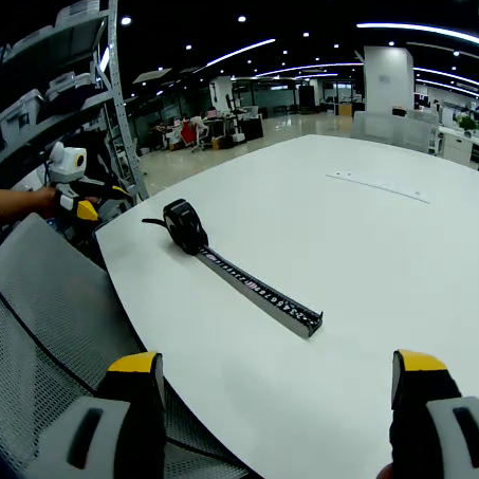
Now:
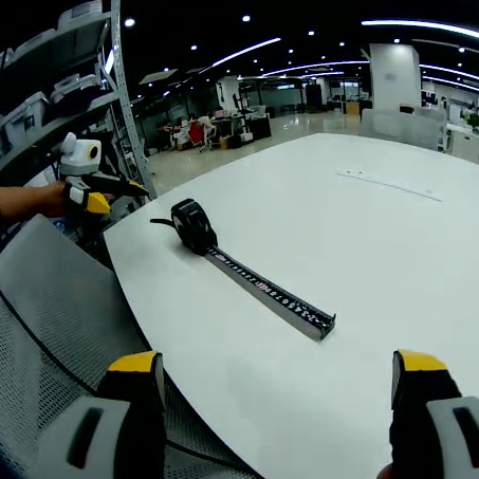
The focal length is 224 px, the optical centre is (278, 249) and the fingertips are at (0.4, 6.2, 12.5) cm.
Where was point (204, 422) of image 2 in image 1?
[197, 418]
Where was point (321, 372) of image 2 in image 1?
[311, 369]
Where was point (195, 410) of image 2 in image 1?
[188, 407]
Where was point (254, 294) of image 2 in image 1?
[245, 293]
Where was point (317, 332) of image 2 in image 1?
[305, 330]
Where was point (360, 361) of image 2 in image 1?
[348, 358]
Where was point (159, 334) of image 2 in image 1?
[152, 334]
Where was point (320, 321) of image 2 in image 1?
[308, 319]
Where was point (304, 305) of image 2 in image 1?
[292, 303]
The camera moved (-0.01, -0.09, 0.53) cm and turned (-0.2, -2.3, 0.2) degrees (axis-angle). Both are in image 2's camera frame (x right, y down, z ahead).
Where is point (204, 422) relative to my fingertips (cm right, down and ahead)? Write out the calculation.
Same point in image 1: (197, 418)
Lens distortion: too large to triangulate
Depth ≈ 15.9 cm
Right of the camera ≈ -7.1 cm
Down from the camera ≈ 16.7 cm
From the fingertips = (right, down, depth) - fingertips = (-7.1, 16.7, 15.9) - (0.4, 6.2, 12.5) = (-7.5, 10.5, 3.4) cm
Is that point where the fingertips would close? no
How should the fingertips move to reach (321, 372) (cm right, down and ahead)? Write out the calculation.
Same point in image 1: (311, 369)
Lens distortion: too large to triangulate
Depth ≈ 19.1 cm
Right of the camera ≈ 4.2 cm
Down from the camera ≈ 12.0 cm
From the fingertips = (right, down, depth) - fingertips = (4.2, 12.0, 19.1) - (0.4, 6.2, 12.5) = (3.8, 5.8, 6.6) cm
Is that point where the fingertips would close? no
